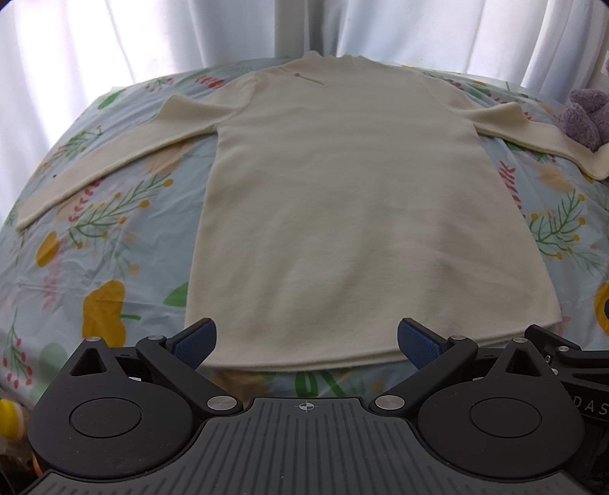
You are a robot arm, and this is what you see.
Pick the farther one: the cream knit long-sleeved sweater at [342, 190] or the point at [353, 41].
The point at [353, 41].

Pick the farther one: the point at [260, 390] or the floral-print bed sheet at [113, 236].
The floral-print bed sheet at [113, 236].

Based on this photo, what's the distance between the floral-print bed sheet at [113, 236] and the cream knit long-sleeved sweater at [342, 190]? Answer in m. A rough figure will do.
0.27 meters.

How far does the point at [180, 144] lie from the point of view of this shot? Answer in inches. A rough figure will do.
14 inches.

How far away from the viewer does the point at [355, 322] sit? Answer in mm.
222 millimeters.

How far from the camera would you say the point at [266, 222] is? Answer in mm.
278 millimeters.

